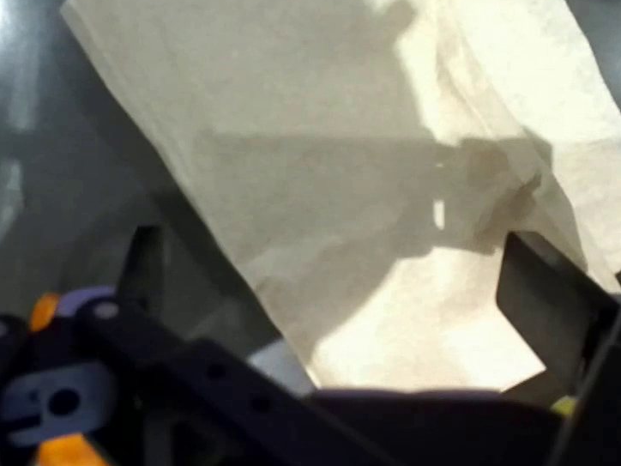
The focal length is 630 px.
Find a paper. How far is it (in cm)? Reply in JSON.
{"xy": [262, 75], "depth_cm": 18.7}
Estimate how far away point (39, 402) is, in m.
0.110
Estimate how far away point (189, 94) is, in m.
0.187
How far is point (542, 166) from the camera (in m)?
0.190
